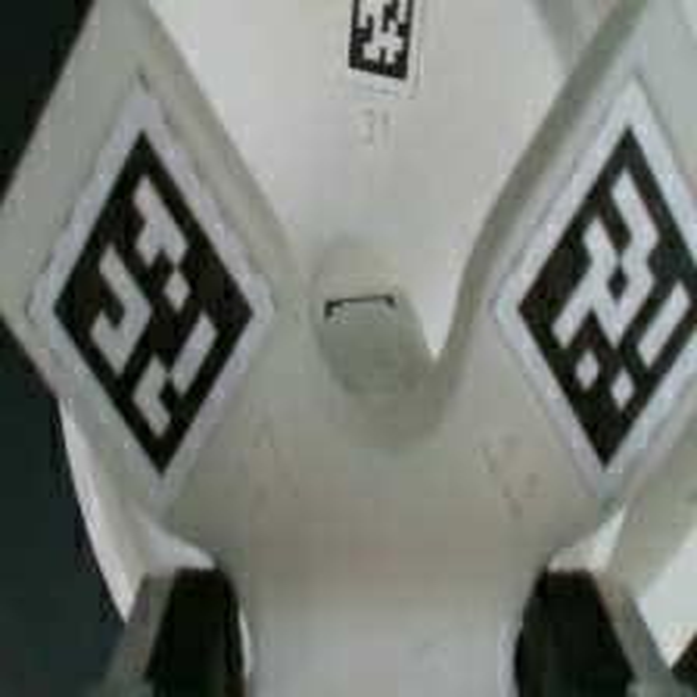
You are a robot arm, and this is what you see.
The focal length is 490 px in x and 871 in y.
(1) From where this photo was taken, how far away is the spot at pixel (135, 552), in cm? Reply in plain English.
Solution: In this image, the depth of the spot at pixel (135, 552) is roughly 18.3 centimetres.
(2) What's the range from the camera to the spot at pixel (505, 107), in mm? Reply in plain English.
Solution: Looking through the camera, the spot at pixel (505, 107) is about 169 millimetres away.
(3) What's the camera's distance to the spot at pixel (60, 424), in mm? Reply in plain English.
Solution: The estimated depth of the spot at pixel (60, 424) from the camera is 186 millimetres.
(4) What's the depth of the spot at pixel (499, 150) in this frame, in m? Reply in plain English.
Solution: The distance between the lens and the spot at pixel (499, 150) is 0.171 metres.
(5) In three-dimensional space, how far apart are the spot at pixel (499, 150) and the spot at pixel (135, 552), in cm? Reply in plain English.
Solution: Measured in 3D, the distance from the spot at pixel (499, 150) to the spot at pixel (135, 552) is 15.5 centimetres.
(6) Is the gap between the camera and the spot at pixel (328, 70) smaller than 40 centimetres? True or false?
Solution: True.
